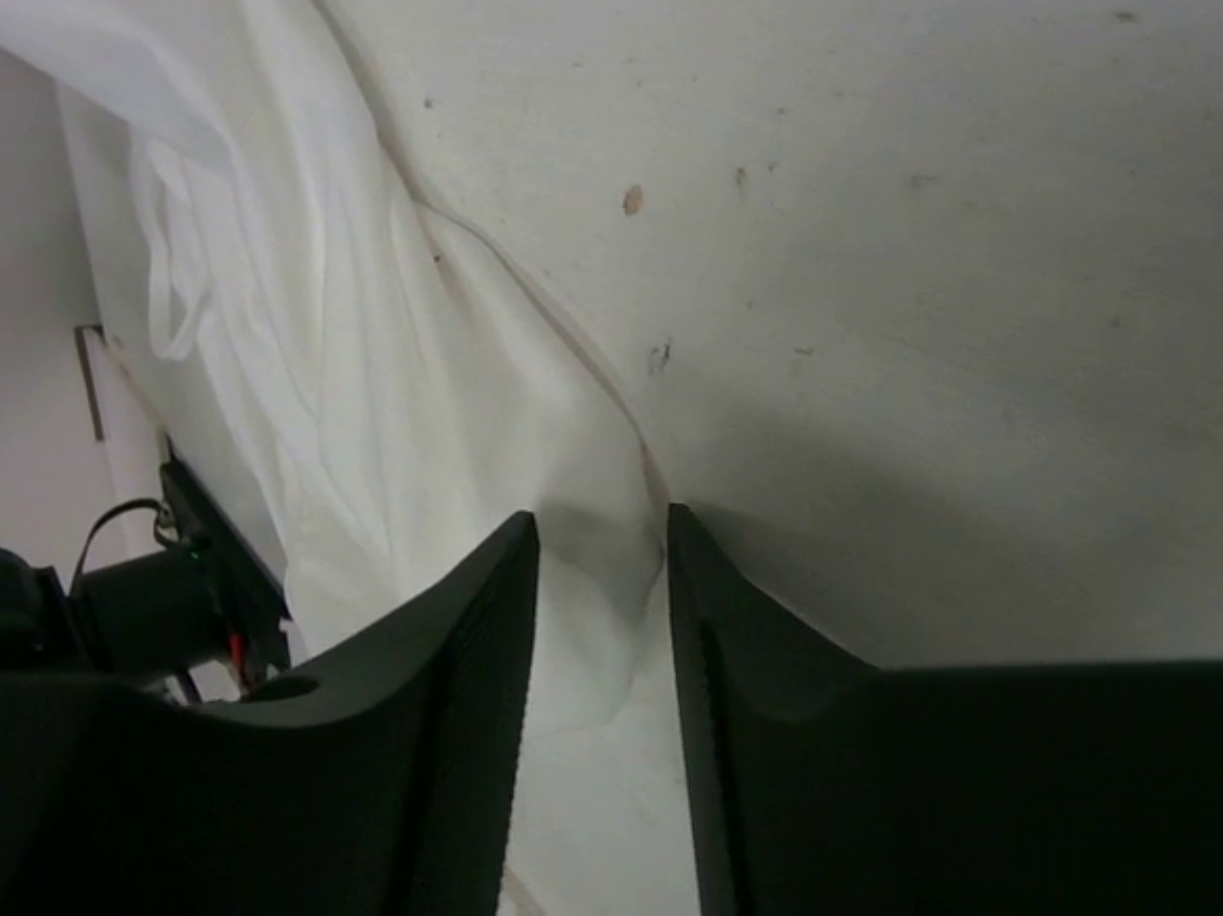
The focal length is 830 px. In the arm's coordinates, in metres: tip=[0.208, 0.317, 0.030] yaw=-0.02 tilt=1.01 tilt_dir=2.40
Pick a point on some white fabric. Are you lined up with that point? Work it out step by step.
White fabric: at (403, 401)
Spot straight below the gripper: (645, 510)
Gap right in the picture ≈ -0.085 m
Gap up in the picture ≈ 0.006 m
Picture right, in the arm's axes = (cos(yaw), sin(yaw)) = (cos(-0.02), sin(-0.02)) = (1.000, -0.020)
Picture up, in the arm's axes = (-sin(yaw), cos(yaw)) = (0.020, 1.000)
Move = gap right · picture right + gap up · picture up = -0.085 · (1.000, -0.020) + 0.006 · (0.020, 1.000) = (-0.085, 0.008) m
Goal = tip + move = (0.208, 0.317) + (-0.085, 0.008) = (0.123, 0.325) m
Length of the move = √((-0.085)² + 0.008²) = 0.085 m
Lined up (within 0.02 m)? 0.085 ≥ 0.02, so no
